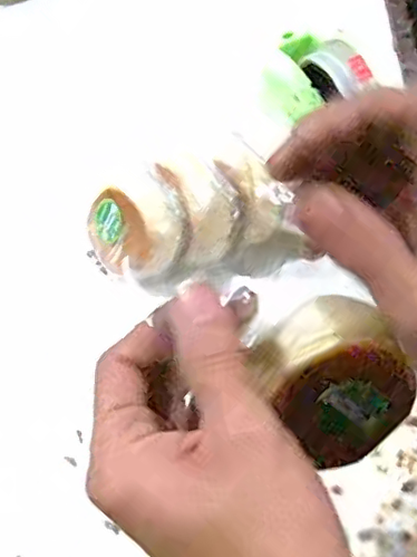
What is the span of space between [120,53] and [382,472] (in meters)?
0.489

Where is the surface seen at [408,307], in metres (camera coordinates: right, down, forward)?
(0.070, 0.010, 0.221)

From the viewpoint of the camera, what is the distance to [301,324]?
0.254 metres

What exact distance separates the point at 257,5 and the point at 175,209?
0.327 m

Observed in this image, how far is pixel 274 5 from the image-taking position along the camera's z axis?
26.66 inches

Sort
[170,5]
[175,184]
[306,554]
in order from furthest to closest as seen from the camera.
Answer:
1. [170,5]
2. [175,184]
3. [306,554]

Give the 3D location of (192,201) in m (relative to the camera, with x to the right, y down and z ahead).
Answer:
(-0.012, -0.059, 0.477)

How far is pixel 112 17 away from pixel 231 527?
64.5 centimetres

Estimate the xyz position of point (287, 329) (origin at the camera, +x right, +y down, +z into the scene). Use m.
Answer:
(0.031, 0.020, 0.253)

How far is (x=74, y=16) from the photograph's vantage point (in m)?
0.713

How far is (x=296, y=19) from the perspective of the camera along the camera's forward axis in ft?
2.177

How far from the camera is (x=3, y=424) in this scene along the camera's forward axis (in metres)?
0.482

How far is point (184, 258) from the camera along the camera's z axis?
48.6cm

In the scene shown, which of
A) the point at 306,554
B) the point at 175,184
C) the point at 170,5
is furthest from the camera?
the point at 170,5

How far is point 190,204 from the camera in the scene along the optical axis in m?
0.478

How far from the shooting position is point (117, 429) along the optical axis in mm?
210

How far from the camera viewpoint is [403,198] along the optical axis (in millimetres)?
213

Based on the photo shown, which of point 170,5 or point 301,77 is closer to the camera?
point 301,77

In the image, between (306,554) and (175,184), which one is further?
(175,184)

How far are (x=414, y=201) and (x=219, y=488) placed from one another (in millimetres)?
112

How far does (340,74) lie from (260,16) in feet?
0.831

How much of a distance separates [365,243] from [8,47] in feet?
2.009
